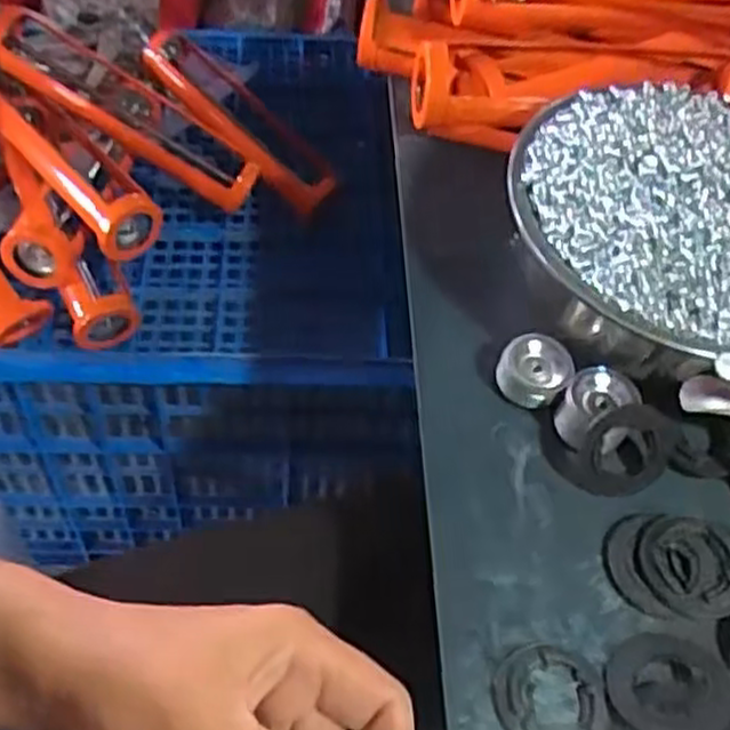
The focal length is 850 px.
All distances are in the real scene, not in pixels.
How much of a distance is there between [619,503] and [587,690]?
94 mm

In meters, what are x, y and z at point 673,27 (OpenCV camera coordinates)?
(0.199, -0.219, 0.557)

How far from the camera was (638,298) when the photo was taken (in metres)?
0.398

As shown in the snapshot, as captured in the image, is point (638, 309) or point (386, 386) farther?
point (386, 386)

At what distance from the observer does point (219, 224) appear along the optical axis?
770 millimetres

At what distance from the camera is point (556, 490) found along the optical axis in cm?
42.8

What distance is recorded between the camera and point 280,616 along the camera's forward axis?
292mm

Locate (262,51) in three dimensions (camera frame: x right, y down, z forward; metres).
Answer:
(-0.114, -0.348, 0.927)

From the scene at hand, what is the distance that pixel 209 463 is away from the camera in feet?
2.611

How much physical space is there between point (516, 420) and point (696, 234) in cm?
12.6

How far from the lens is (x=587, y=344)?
0.448 meters

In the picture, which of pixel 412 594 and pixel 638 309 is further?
pixel 412 594

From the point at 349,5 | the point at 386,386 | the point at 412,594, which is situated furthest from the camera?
the point at 349,5

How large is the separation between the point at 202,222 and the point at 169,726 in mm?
571

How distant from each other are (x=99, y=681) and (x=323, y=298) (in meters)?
0.461

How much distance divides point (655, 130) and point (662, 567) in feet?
0.732

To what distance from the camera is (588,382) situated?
0.428m

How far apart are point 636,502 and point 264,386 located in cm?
32.9

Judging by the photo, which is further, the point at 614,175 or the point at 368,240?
the point at 368,240

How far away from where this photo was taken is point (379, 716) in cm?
28.4

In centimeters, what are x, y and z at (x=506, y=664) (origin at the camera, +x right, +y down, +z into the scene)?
(6.0, 12.8, 37.2)

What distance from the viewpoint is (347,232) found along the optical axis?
0.724 metres

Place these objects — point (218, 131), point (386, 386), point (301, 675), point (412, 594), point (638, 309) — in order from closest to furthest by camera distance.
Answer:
1. point (301, 675)
2. point (638, 309)
3. point (412, 594)
4. point (386, 386)
5. point (218, 131)
